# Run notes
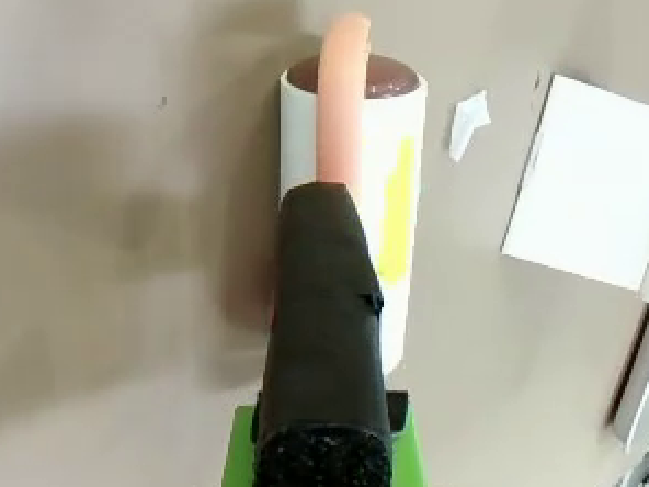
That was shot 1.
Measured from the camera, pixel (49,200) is 19.8 centimetres away.
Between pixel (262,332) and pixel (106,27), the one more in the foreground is pixel (106,27).
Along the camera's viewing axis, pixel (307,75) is 25.0 centimetres out.
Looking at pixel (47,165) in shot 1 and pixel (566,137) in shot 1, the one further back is pixel (566,137) in shot 1.
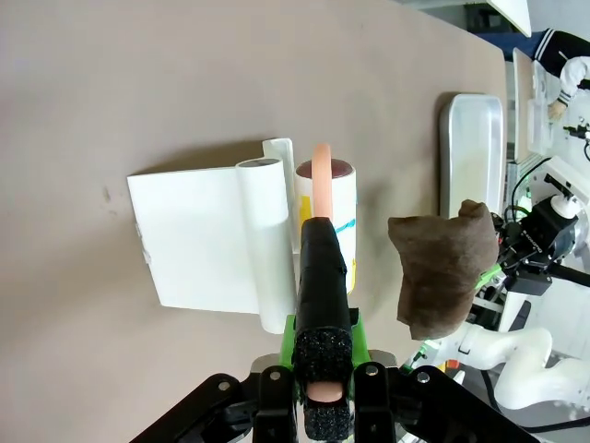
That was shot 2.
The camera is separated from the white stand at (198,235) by 20.9 centimetres.
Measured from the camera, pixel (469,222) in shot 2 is 31.0 centimetres away.
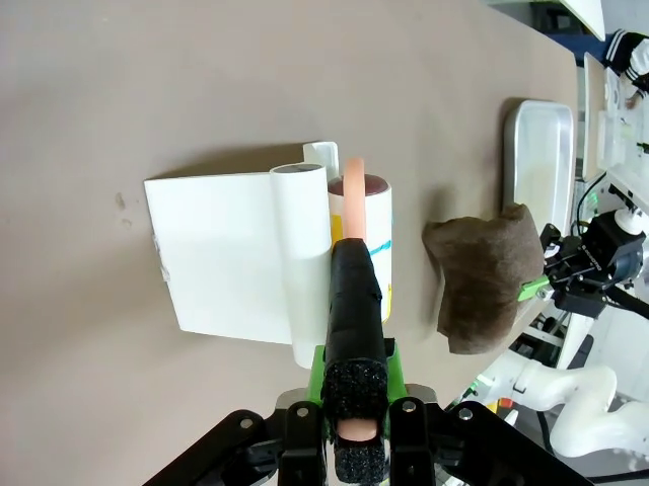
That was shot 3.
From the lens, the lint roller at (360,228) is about 19.4 centimetres away.
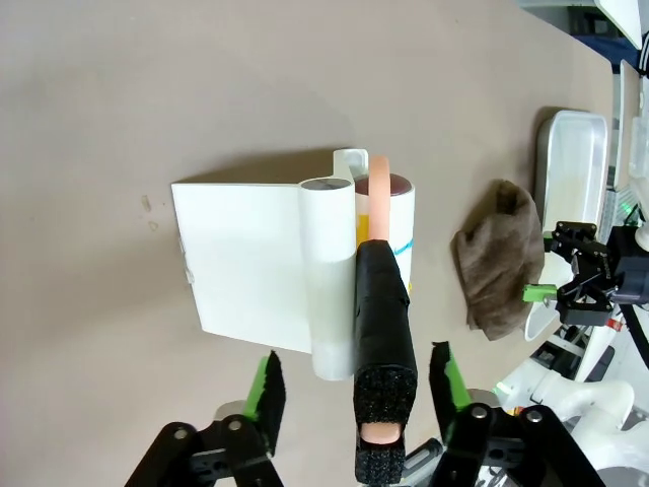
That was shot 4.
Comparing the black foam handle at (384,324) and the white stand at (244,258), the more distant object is the white stand.
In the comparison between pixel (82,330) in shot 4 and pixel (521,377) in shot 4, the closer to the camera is pixel (82,330) in shot 4.
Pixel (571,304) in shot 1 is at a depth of 56.9 centimetres.
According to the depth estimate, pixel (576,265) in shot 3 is 33.9 centimetres from the camera.
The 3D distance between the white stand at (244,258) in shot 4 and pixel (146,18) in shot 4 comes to 15.2 centimetres.
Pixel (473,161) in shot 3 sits 40.9 centimetres from the camera.
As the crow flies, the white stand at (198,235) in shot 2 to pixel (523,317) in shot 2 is 311.9 centimetres.
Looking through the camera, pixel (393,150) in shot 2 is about 40.0 centimetres away.
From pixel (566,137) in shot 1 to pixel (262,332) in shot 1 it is 22.3 centimetres.
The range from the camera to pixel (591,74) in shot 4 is 49.1 centimetres.
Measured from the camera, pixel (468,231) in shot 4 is 37.7 centimetres away.
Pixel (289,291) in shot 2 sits 19.9 centimetres from the camera.
